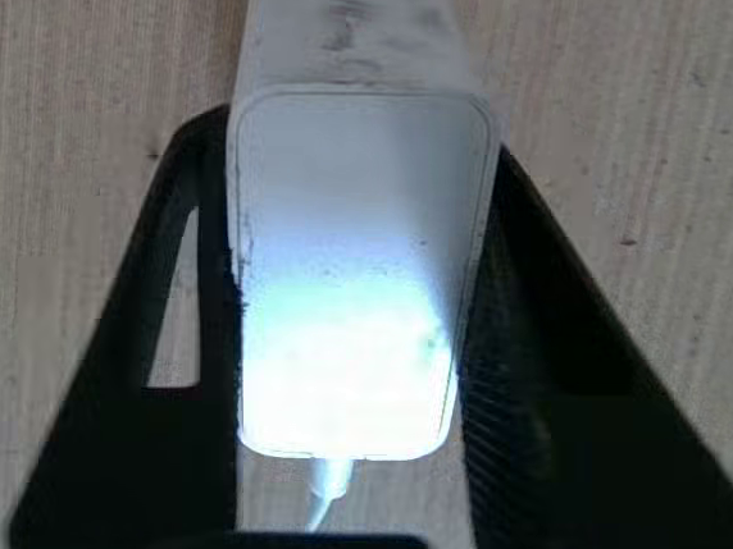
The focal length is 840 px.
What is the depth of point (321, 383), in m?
0.108
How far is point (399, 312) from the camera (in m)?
0.103
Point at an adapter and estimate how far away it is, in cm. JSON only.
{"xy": [358, 216], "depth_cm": 9.7}
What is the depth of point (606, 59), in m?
0.157
